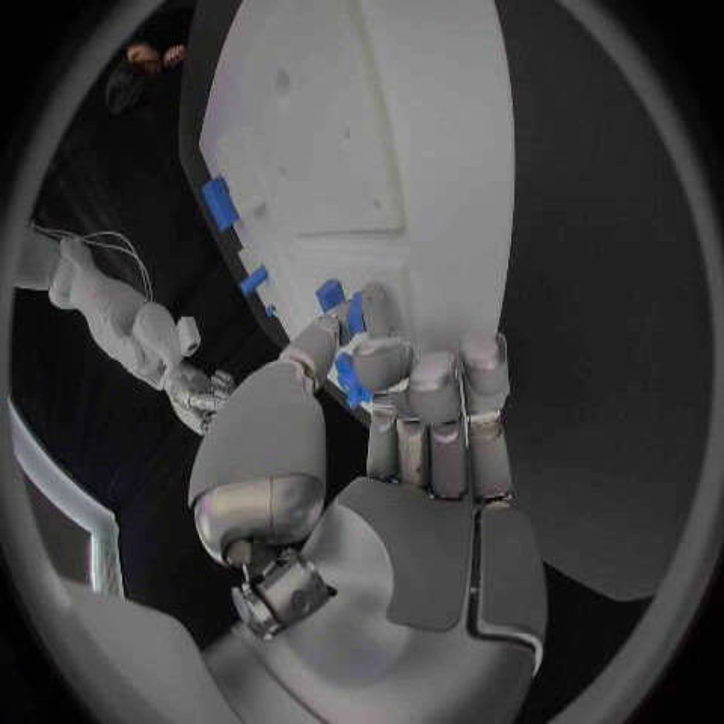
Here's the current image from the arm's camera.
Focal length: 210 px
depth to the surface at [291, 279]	23 cm.
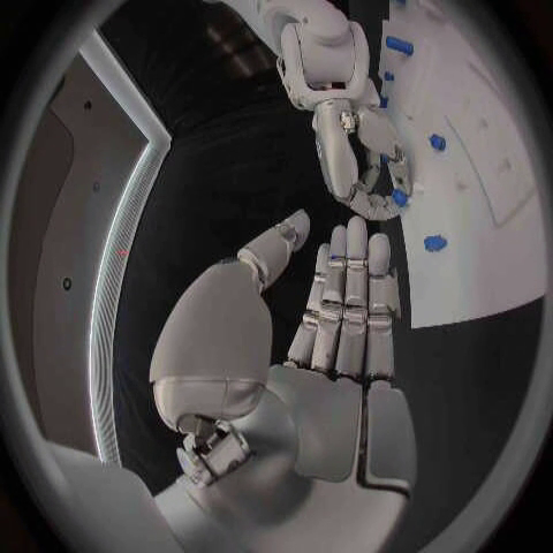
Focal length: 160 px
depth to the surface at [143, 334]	76 cm.
